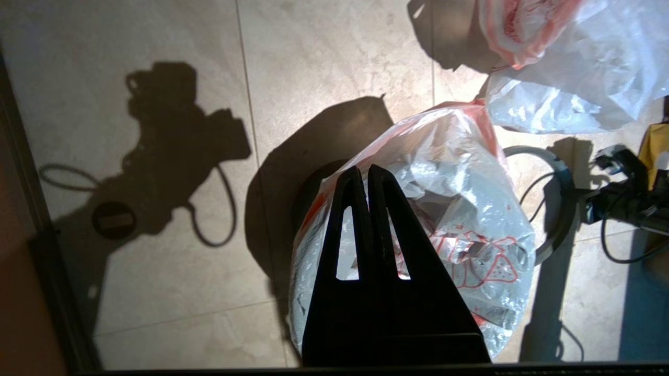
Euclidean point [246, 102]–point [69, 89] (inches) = 9.8
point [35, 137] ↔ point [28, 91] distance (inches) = 2.5
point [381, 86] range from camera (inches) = 22.3
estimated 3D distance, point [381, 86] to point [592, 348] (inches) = 32.6
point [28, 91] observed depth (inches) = 18.6
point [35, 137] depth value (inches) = 19.1
